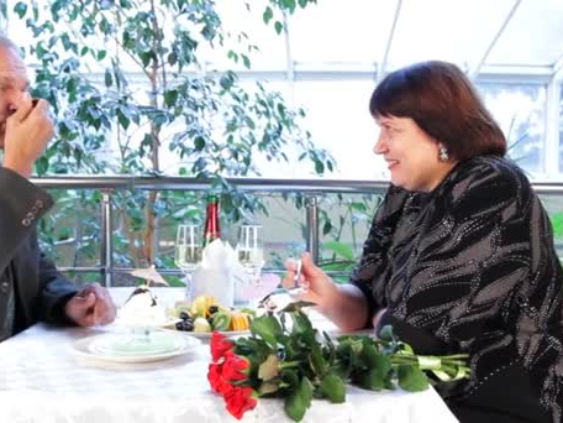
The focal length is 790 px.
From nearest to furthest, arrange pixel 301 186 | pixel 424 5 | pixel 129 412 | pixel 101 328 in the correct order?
pixel 129 412 → pixel 101 328 → pixel 301 186 → pixel 424 5

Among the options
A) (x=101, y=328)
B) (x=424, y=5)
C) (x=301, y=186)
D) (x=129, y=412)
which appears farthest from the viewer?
(x=424, y=5)

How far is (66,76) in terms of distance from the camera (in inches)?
122

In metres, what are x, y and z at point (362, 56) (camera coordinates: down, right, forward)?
(-1.44, 0.75, 7.32)

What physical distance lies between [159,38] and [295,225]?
95cm

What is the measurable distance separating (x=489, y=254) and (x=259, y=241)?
487mm

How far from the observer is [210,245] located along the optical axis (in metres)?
1.70

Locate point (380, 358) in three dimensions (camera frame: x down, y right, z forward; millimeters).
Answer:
(212, 144, 1137)

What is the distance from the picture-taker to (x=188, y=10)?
319 centimetres

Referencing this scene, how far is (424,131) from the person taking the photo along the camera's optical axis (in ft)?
5.72

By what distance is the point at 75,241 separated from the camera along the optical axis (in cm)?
351

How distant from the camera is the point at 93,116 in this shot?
9.88 ft

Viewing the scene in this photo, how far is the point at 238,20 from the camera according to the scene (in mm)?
4254

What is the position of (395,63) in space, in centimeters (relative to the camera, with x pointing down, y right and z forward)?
(-137, 106, 729)

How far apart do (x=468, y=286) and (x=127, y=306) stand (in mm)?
633

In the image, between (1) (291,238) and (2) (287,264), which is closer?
(2) (287,264)

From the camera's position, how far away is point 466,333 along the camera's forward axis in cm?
149

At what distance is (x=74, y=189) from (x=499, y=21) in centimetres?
496

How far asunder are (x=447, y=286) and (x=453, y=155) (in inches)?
14.7

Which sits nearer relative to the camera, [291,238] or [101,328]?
[101,328]

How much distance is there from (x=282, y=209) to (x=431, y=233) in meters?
1.94

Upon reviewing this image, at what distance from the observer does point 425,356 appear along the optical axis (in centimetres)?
138

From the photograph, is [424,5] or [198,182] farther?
[424,5]
